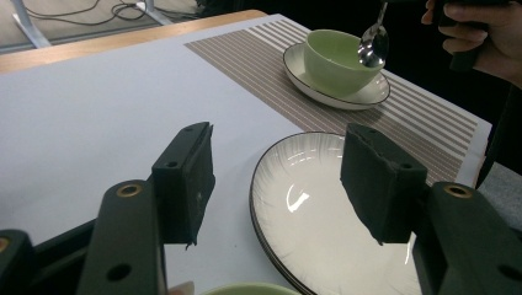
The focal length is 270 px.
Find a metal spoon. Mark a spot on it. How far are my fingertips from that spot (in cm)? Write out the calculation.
Where the fingertips would meet: at (284, 151), depth: about 11.2 cm
Metal spoon: at (372, 51), depth: about 30.8 cm
Ahead = object depth - fingertip depth = 30.8 - 11.2 = 19.6 cm
Right of the fingertips: about 12.0 cm
Down from the fingertips: about -11.4 cm
Distance = sqrt(ahead^2 + right^2 + down^2) = sqrt(19.6^2 + 12.0^2 + (-11.4)^2) = 25.7 cm
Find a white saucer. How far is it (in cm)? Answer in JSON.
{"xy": [361, 101], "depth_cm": 41.7}
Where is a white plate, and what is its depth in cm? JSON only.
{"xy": [323, 250], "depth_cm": 23.3}
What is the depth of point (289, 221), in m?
0.244
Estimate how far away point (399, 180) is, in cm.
7.4
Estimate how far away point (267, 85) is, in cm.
41.8
